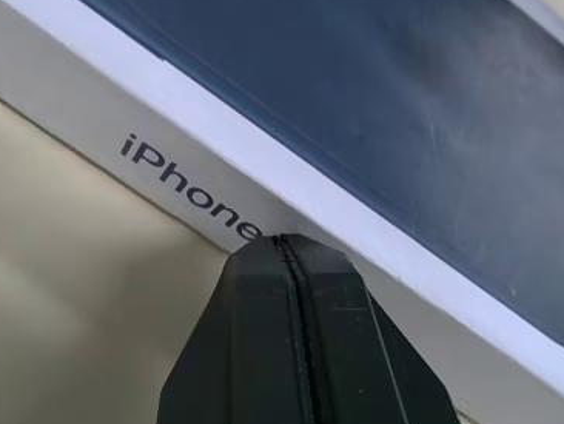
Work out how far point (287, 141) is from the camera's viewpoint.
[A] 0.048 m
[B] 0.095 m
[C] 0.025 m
B
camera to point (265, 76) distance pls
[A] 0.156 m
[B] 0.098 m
B
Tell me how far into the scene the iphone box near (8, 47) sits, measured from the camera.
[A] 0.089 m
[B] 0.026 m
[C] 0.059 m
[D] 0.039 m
A
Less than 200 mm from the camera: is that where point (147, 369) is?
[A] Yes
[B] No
A
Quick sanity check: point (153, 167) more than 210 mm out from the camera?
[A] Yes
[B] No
B
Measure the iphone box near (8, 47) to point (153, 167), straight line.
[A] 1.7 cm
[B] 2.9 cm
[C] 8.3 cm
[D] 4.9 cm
B
